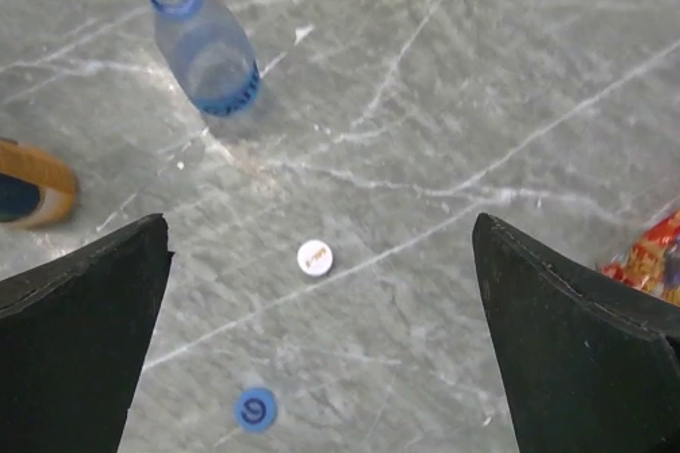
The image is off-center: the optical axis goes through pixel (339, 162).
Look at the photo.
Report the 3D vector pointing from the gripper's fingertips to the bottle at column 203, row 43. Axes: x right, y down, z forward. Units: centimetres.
(-8.4, -9.6, 20.2)

